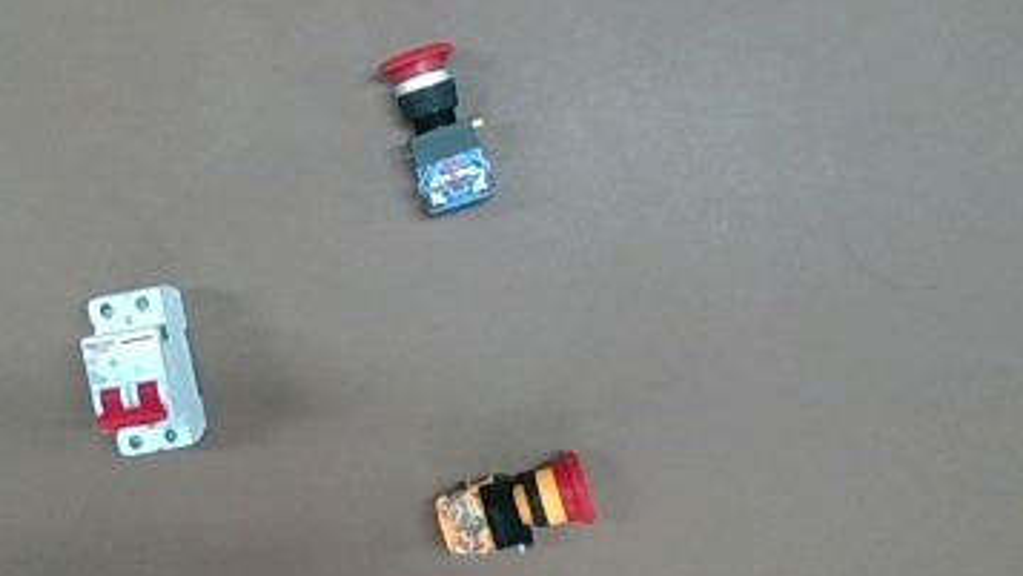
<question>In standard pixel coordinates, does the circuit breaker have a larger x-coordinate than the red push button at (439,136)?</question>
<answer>no</answer>
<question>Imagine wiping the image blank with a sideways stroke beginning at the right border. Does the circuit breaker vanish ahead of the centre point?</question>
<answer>no</answer>
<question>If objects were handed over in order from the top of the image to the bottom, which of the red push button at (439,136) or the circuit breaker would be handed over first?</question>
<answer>the red push button</answer>
